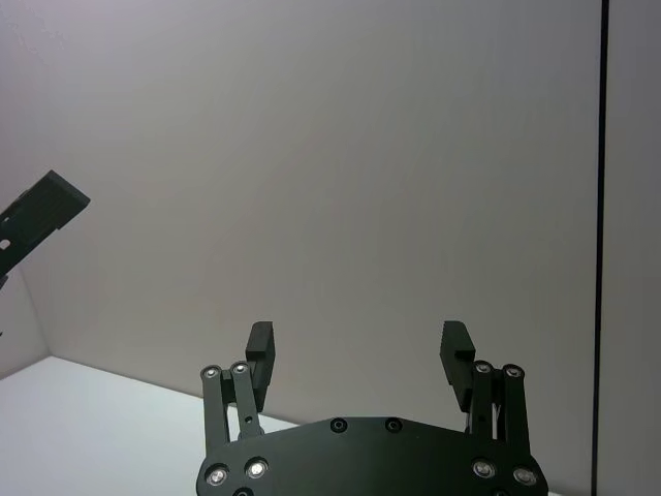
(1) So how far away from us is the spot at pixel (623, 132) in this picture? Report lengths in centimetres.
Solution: 29.0cm
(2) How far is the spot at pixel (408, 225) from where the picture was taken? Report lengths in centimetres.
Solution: 39.0cm
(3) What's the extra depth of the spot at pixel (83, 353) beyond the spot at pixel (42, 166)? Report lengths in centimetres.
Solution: 13.1cm
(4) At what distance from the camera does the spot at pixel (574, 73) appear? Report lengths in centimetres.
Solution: 29.4cm
